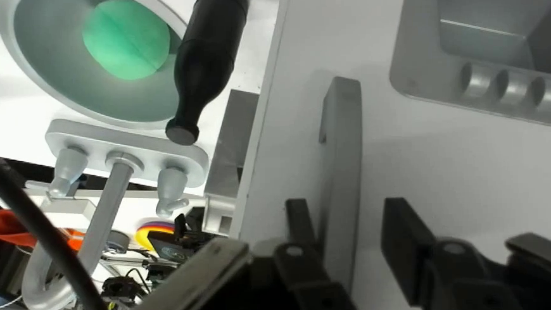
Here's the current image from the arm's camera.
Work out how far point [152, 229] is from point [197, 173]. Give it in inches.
33.3 inches.

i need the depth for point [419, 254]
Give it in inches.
5.3 inches.

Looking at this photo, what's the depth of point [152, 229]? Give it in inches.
48.7 inches.

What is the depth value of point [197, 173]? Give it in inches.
17.8 inches.

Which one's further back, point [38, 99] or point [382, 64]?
Point [38, 99].

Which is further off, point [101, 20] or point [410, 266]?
Point [101, 20].

